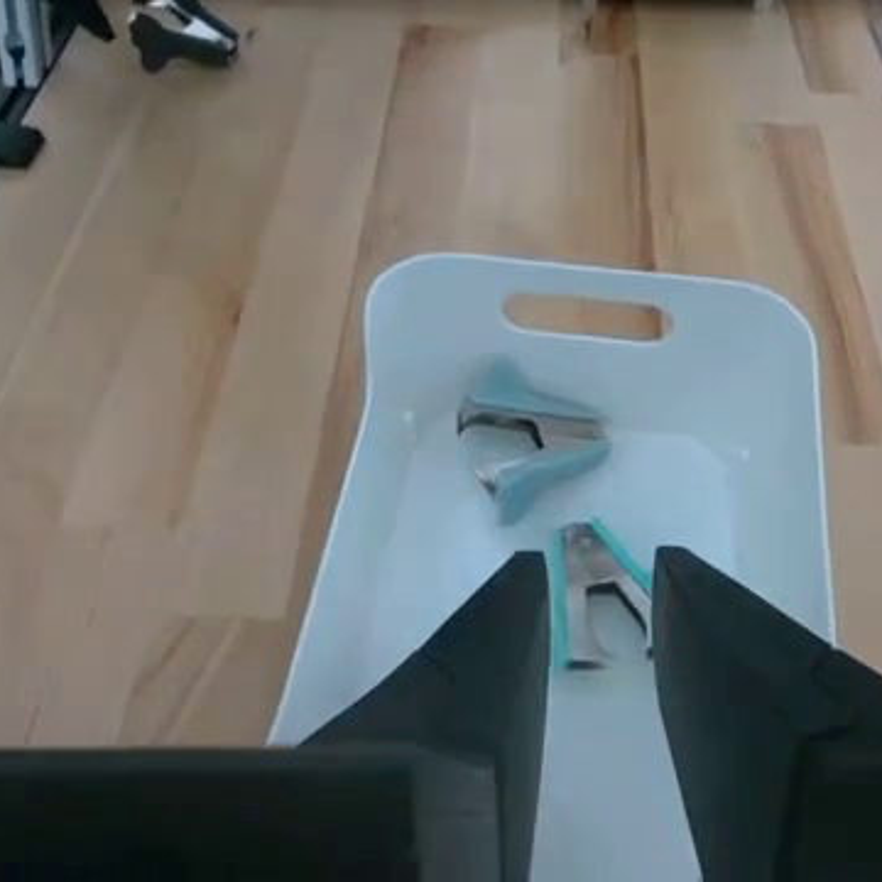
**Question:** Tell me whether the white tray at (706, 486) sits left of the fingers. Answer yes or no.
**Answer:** No.

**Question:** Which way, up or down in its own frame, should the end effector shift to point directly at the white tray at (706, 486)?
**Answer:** Move down.

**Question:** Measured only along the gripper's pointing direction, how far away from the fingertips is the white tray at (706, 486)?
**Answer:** 7.0 inches ahead.

